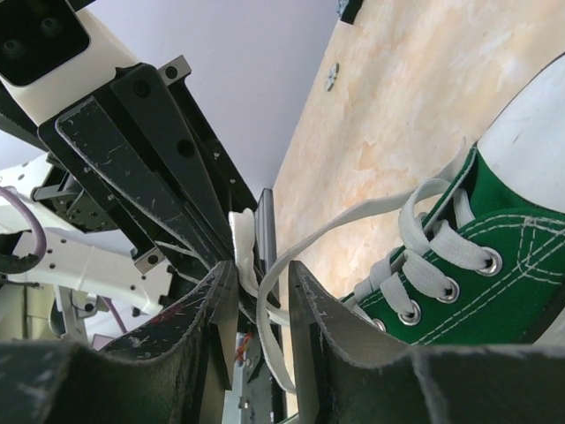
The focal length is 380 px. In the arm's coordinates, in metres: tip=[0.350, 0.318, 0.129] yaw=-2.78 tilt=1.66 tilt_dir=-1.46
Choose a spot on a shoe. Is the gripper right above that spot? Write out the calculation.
Shoe: pixel (516, 265)
Where the gripper would land: (376, 299)
Error right in the image ≈ 0.048 m
Error up in the image ≈ -0.021 m (measured in the arm's xy plane; from this camera angle, the point appears above the landing spot)
Image right, in the arm's axes = (cos(yaw), sin(yaw)) = (cos(-2.78), sin(-2.78)) = (-0.935, -0.354)
Image up, in the arm's axes = (-sin(yaw), cos(yaw)) = (0.354, -0.935)
Move = error right × image right + error up × image up = 0.048 × (-0.935, -0.354) + (-0.021) × (0.354, -0.935) = (-0.052, 0.003) m
Goal = tip + move = (0.350, 0.318) + (-0.052, 0.003) = (0.298, 0.321) m
Length of the move = √((-0.052)² + 0.003²) = 0.052 m
Lined up (within 0.02 m)? 0.052 ≥ 0.02, so no
